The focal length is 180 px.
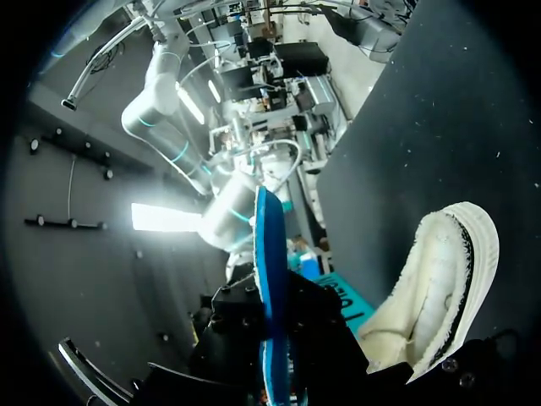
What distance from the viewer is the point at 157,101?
329mm

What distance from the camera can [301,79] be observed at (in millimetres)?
1662

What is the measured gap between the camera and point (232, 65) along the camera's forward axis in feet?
12.261

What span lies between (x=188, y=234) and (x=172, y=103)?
3.767 metres

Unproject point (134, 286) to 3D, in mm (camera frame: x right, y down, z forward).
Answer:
(-2121, 1181, 1873)

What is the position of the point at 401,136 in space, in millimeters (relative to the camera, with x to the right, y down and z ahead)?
(141, -80, 152)

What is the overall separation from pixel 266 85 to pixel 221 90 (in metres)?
4.438

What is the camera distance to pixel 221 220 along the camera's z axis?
1.201 feet

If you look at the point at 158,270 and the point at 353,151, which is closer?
the point at 353,151

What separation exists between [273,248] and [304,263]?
1.504 metres

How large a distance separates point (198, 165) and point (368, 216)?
0.561 m

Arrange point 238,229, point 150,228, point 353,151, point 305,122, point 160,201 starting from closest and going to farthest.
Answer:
point 353,151, point 238,229, point 150,228, point 305,122, point 160,201

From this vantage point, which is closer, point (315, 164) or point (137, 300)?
point (315, 164)

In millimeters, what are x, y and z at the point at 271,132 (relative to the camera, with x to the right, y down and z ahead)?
(-79, -1570, 3494)

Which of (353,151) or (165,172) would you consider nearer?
(353,151)

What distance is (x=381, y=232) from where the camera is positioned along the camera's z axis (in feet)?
0.823

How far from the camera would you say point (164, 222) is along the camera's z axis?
6.713 ft

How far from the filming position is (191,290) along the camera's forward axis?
326.8cm

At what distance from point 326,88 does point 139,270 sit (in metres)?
3.521

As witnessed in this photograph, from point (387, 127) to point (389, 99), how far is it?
37mm

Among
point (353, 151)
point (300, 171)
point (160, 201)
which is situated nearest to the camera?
point (353, 151)

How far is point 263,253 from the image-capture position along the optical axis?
0.278 feet

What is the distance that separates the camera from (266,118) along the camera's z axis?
194.5 centimetres
